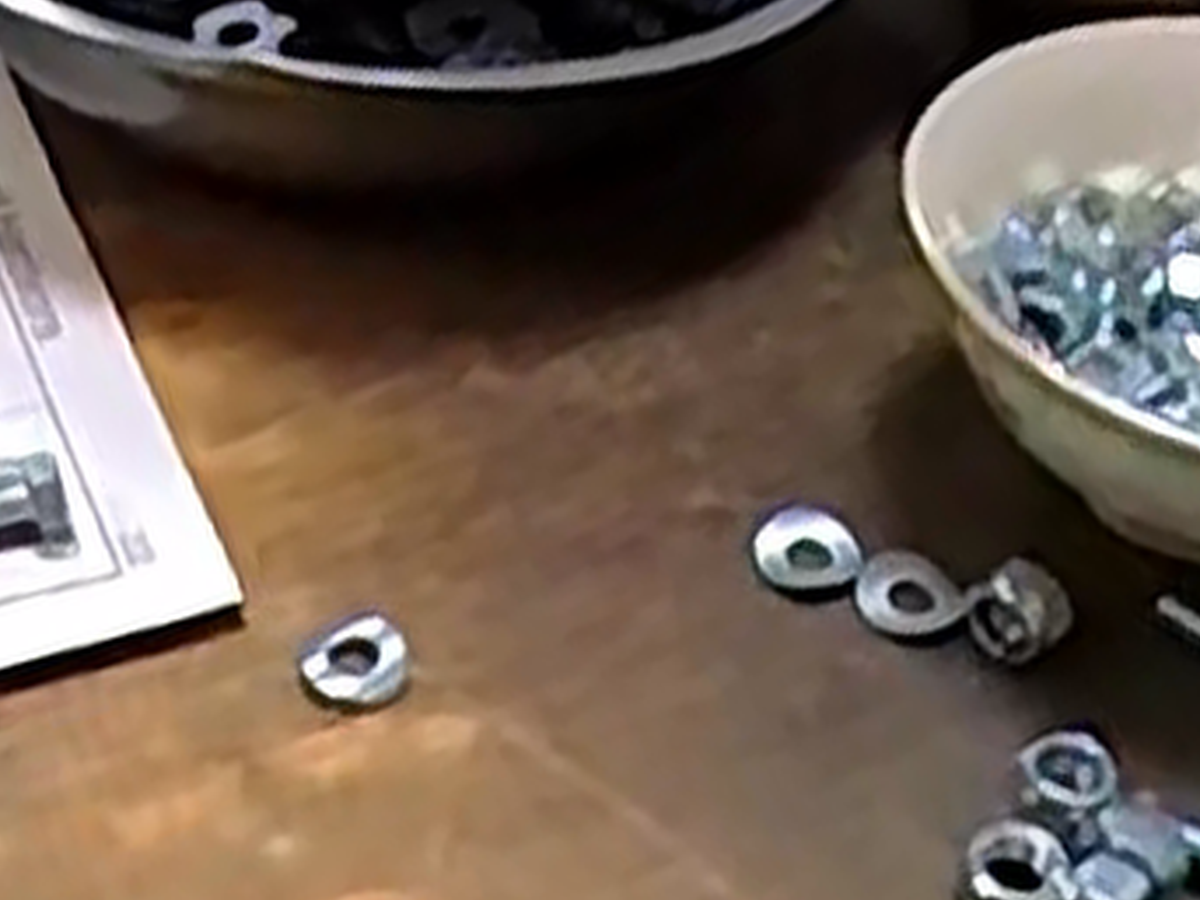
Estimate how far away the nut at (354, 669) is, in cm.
48.9
